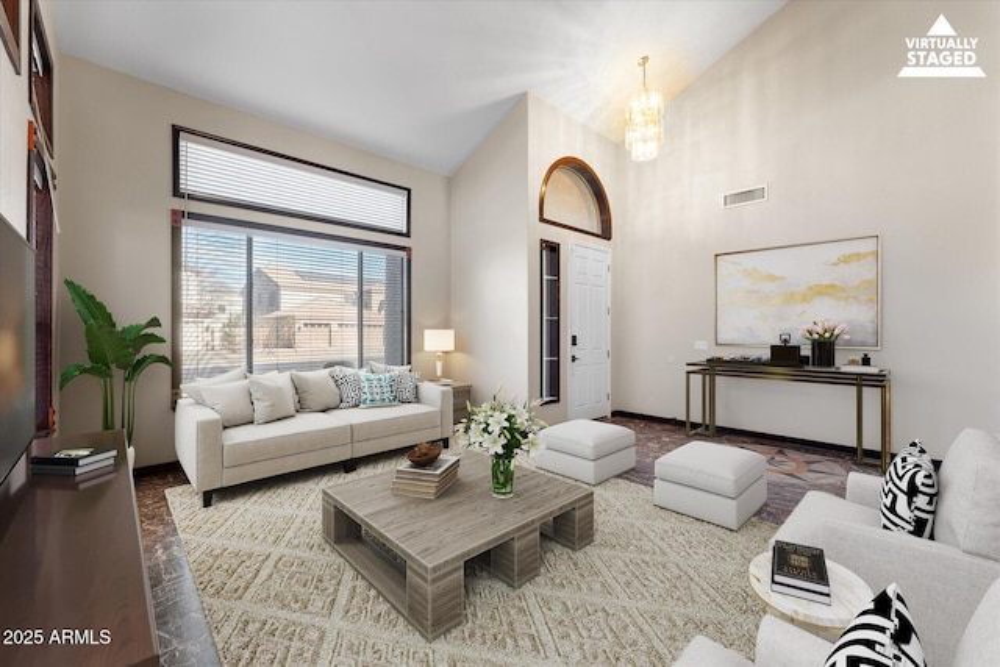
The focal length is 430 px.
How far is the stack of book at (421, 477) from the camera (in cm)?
235.0
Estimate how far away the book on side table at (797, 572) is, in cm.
127.7
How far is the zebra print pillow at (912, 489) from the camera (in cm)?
157.2
